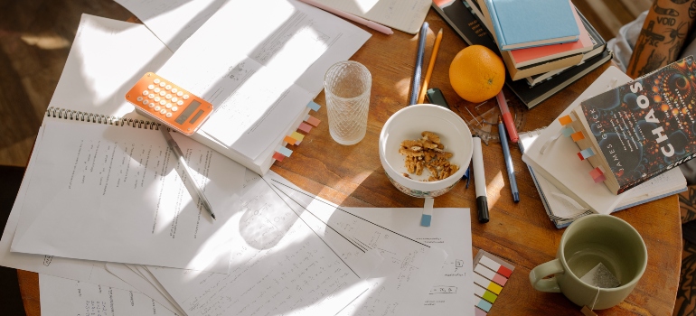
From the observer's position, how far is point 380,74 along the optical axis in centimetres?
110

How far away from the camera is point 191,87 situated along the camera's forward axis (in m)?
1.03

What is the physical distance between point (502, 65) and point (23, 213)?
84 centimetres

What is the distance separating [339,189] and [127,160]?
1.22ft

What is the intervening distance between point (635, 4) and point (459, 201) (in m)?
1.65

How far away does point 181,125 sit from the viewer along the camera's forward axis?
0.98m

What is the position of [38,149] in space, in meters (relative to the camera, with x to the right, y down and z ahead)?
(-0.53, -0.01, 0.99)

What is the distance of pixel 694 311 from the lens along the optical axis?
1.18 m

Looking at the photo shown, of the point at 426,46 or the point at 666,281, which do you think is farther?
the point at 426,46

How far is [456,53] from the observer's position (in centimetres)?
112

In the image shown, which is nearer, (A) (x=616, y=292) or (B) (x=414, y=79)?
(A) (x=616, y=292)

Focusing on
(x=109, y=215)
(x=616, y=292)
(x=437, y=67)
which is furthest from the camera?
(x=437, y=67)

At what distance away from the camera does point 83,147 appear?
3.27 feet

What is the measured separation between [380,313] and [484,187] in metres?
0.28

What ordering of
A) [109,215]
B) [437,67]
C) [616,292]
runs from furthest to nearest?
1. [437,67]
2. [109,215]
3. [616,292]

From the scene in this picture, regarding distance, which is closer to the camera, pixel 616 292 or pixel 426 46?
pixel 616 292

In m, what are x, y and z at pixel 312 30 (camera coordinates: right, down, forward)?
(-0.07, -0.26, 1.14)

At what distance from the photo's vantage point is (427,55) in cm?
112

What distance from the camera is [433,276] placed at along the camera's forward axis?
2.90 ft

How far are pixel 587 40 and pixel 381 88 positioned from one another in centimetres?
38

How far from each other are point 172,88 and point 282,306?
1.44 feet

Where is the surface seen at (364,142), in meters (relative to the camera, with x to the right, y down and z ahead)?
(0.03, -0.03, 1.03)

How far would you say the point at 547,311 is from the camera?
865mm
